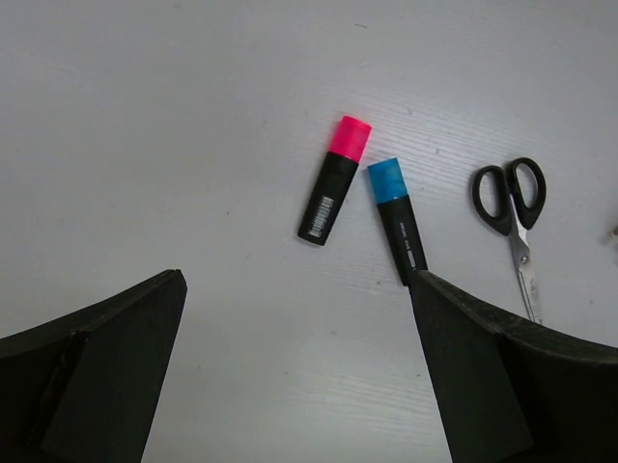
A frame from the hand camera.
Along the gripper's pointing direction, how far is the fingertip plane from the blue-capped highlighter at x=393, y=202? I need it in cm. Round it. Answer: Still 13 cm.
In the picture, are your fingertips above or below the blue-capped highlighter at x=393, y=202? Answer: In the picture, the fingertips are below the blue-capped highlighter at x=393, y=202.
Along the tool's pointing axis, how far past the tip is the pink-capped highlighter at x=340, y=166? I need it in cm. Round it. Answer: That'd be 15 cm.
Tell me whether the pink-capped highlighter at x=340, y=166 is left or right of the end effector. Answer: Confirmed: right.
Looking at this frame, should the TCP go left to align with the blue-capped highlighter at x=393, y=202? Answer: nope
